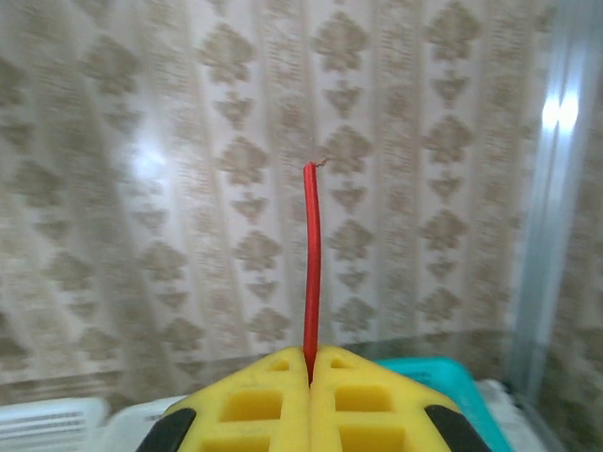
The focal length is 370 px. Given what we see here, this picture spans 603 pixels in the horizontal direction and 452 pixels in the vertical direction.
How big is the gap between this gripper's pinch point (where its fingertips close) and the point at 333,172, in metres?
0.43

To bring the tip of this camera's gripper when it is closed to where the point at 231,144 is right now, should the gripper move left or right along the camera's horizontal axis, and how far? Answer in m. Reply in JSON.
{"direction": "left", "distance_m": 0.098}

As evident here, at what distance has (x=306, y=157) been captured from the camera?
502mm

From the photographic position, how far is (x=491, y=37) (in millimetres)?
458

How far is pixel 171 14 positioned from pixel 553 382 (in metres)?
0.77

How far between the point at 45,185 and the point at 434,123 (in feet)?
1.75

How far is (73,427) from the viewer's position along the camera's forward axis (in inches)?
21.85

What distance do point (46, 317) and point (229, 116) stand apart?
0.43m

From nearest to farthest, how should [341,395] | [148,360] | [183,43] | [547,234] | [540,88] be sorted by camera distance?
[341,395]
[183,43]
[540,88]
[547,234]
[148,360]

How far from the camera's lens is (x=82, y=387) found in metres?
0.62

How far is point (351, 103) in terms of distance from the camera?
0.48 meters

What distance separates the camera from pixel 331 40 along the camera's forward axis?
44.9cm

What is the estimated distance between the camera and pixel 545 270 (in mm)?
555

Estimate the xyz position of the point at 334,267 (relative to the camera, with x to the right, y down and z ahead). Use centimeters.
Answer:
(4.7, 6.5, 56.8)

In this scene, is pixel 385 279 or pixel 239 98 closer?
pixel 239 98

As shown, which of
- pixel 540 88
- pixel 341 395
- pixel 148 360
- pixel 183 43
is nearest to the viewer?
pixel 341 395

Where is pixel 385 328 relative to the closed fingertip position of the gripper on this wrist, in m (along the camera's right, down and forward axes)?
(0.136, 0.136, 0.523)

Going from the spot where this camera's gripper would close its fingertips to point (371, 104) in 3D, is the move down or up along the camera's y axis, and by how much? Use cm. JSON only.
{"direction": "up", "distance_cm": 19.5}

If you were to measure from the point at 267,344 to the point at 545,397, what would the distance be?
47.5 cm

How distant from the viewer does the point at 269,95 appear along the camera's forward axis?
470 millimetres

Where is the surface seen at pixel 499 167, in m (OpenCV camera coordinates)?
(0.280, -0.084, 0.523)

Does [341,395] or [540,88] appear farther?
[540,88]

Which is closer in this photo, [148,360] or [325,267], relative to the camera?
[325,267]

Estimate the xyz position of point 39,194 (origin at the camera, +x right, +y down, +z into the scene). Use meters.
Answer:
(-0.363, -0.043, 0.498)

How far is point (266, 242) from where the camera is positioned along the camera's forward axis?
0.55 meters

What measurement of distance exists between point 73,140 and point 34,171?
0.07m

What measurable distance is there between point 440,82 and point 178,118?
1.124ft
